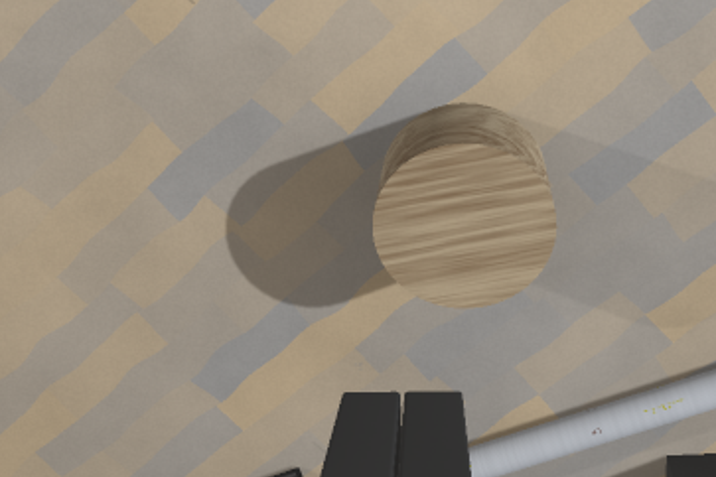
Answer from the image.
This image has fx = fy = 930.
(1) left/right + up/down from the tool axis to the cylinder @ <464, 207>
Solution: right 0.4 in, up 0.5 in
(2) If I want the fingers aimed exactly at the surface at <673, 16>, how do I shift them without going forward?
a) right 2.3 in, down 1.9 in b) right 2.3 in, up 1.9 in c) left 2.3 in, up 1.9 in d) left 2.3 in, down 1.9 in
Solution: b)
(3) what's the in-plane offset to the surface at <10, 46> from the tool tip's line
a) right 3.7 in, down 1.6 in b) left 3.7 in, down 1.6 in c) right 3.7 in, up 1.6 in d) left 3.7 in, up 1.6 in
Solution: d)
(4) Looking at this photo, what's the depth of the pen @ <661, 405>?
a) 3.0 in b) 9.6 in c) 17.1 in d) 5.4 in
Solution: b)
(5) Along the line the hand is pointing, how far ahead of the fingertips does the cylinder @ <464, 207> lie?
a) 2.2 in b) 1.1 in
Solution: a)
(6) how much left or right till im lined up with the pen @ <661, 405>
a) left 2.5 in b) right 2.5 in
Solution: b)
